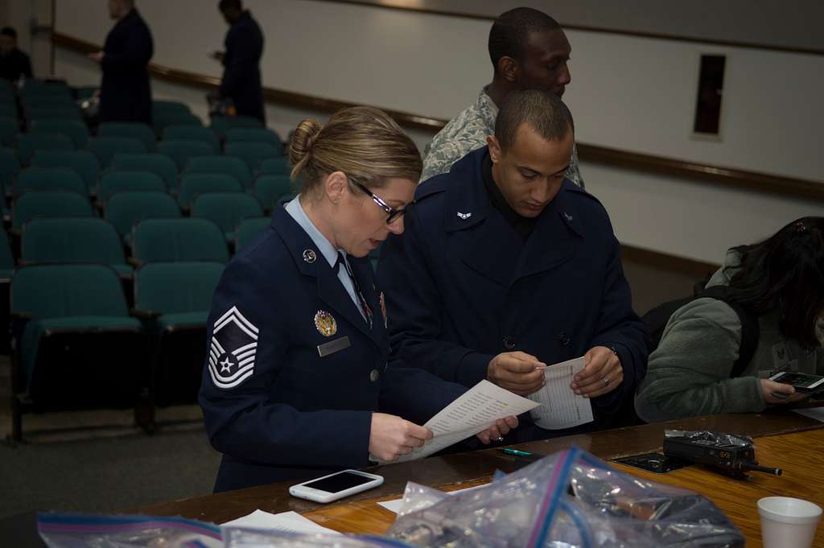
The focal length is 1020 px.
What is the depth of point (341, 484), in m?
1.821
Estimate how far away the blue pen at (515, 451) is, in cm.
209.0
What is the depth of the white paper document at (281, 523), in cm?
166.1
